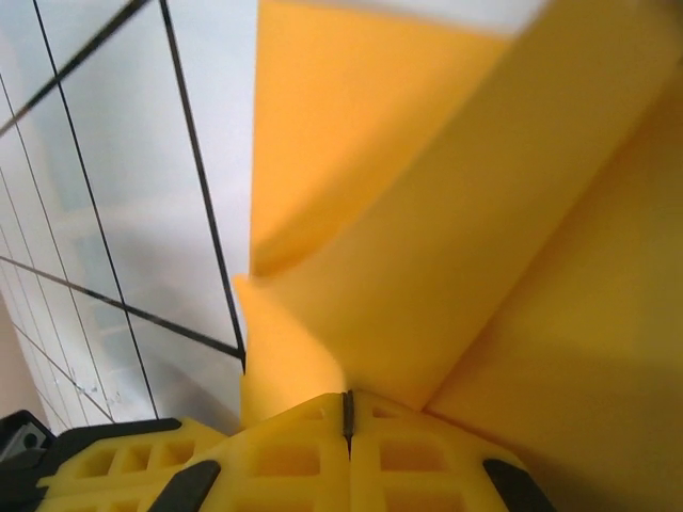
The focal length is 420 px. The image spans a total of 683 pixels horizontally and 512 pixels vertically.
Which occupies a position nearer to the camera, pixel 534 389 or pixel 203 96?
pixel 534 389

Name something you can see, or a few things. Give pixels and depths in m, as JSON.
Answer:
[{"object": "sheet", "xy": [426, 235], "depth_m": 0.067}]

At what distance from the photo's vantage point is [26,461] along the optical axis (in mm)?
127

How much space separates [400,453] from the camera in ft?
0.233

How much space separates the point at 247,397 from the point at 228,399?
0.051 ft

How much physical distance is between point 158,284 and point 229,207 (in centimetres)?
6.7

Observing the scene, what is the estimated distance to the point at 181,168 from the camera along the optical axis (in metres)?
0.119

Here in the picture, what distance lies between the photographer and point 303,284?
0.093 m

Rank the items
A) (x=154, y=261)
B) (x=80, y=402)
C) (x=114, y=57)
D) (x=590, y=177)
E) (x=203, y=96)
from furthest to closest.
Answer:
1. (x=80, y=402)
2. (x=154, y=261)
3. (x=114, y=57)
4. (x=203, y=96)
5. (x=590, y=177)

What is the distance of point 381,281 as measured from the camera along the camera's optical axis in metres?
0.076

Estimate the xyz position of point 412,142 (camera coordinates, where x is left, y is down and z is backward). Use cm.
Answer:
(-1.1, -1.8, -6.5)

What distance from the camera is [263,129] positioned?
0.292 feet

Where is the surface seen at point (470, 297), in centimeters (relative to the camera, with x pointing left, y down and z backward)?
(-2.0, 0.6, -6.5)

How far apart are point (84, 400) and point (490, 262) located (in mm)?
387

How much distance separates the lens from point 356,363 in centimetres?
8.8

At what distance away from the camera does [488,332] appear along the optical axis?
65 millimetres

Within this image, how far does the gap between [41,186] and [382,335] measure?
9.85 inches

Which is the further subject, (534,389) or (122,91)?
(122,91)
